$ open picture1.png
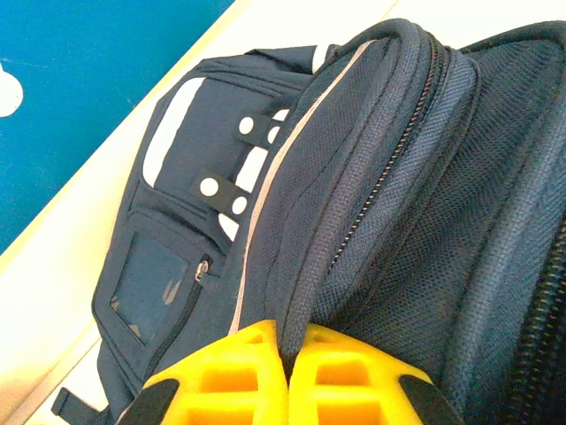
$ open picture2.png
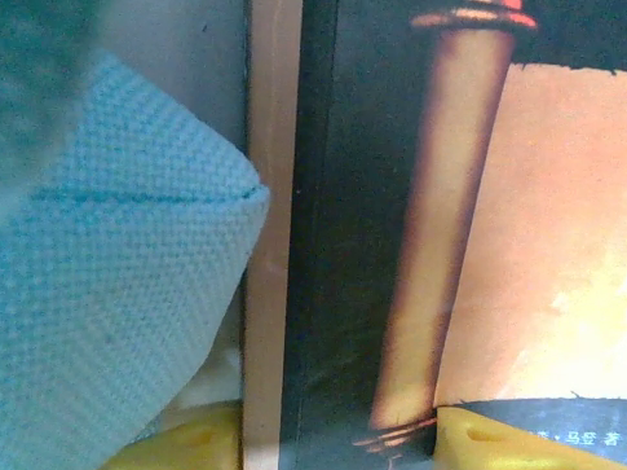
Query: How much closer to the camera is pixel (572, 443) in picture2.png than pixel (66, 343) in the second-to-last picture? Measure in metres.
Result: 0.324 m.
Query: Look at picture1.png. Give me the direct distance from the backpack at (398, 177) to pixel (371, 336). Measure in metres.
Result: 0.037 m.
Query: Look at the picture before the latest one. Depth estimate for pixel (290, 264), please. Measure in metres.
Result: 0.084 m.
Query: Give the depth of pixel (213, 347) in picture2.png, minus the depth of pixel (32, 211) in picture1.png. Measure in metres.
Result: -0.241 m.
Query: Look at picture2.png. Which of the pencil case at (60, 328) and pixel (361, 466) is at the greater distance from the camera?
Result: Pixel (361, 466).
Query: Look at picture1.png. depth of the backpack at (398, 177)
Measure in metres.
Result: 0.082 m.
